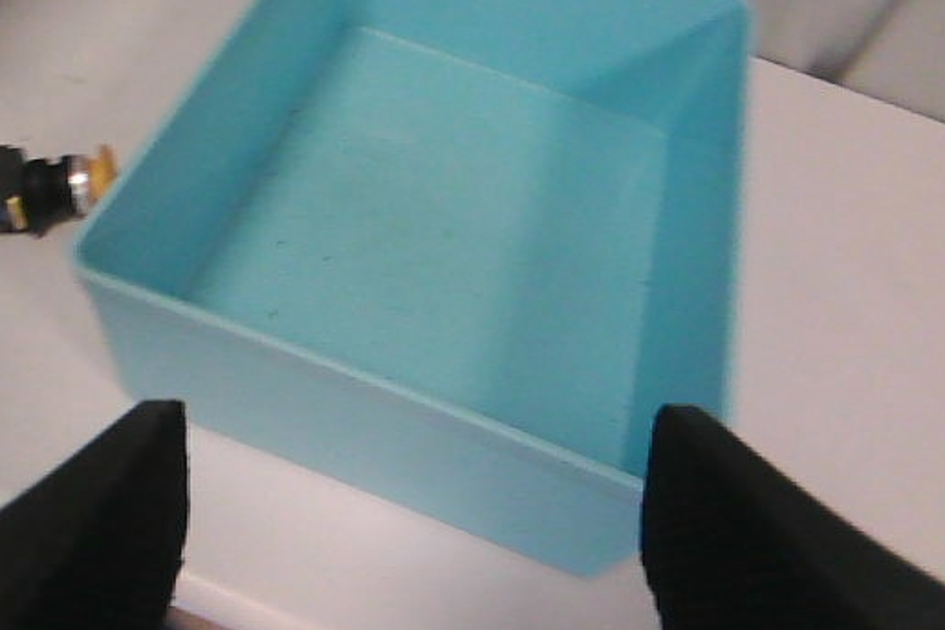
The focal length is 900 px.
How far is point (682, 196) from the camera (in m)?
0.484
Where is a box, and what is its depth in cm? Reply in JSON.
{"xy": [418, 253], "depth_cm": 46.8}
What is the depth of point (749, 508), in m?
0.087
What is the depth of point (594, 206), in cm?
51.6
